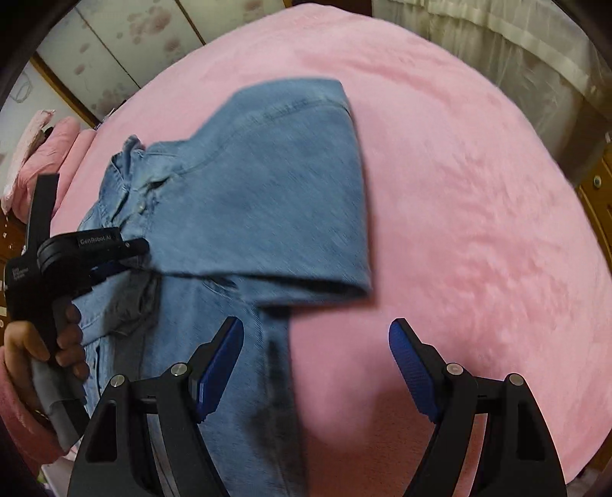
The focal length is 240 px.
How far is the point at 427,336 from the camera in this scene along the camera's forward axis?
145mm

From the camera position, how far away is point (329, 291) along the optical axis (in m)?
0.157
